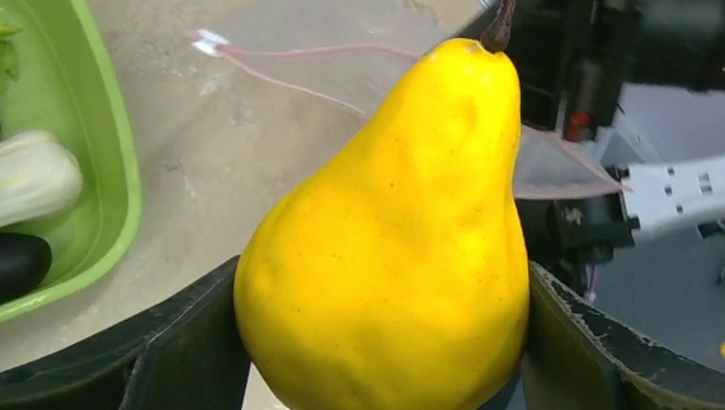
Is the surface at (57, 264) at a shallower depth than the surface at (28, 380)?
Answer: No.
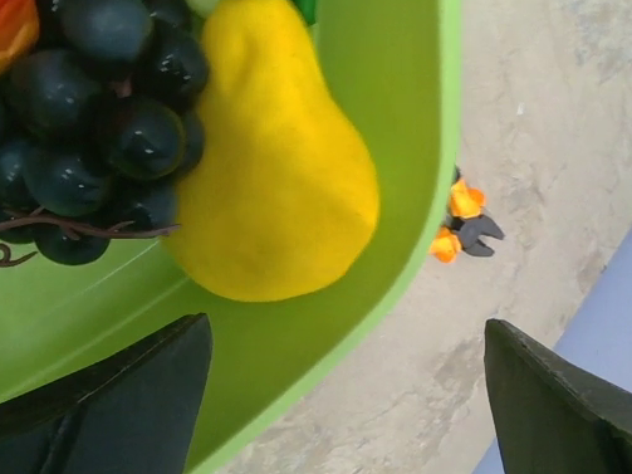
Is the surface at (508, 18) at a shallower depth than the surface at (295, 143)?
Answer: No.
